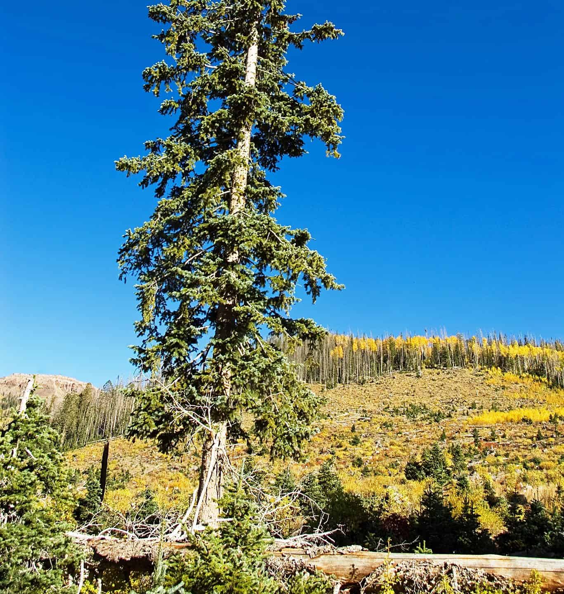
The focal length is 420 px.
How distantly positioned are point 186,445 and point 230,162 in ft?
14.8

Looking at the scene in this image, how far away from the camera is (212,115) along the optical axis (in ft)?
24.4

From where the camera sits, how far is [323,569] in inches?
214

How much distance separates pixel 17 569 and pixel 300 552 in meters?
3.28

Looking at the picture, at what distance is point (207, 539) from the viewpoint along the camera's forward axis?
3672mm

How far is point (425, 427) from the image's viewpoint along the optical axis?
135 feet

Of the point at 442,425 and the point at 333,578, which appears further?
the point at 442,425

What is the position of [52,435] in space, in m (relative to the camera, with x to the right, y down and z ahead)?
(-2.54, 1.53, 4.59)

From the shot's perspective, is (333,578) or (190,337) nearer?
(333,578)

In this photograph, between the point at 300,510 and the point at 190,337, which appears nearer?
the point at 190,337

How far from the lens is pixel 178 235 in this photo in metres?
7.14

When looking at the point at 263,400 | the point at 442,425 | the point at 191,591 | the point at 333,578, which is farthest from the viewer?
the point at 442,425

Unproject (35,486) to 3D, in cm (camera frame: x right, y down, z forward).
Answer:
(-255, 196, 429)

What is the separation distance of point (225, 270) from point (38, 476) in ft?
11.5

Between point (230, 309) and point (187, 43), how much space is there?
5455 millimetres

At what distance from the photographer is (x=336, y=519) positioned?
1265cm

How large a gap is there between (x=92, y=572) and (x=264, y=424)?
3.52m

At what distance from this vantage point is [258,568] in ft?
12.1

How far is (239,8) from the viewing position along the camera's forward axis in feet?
28.0

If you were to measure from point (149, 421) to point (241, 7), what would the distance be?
804 centimetres

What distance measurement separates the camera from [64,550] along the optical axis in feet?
13.9

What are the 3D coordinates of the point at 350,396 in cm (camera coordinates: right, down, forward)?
(1154, 1676, 7000)

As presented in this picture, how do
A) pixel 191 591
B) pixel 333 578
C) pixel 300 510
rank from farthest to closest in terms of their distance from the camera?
pixel 300 510, pixel 333 578, pixel 191 591
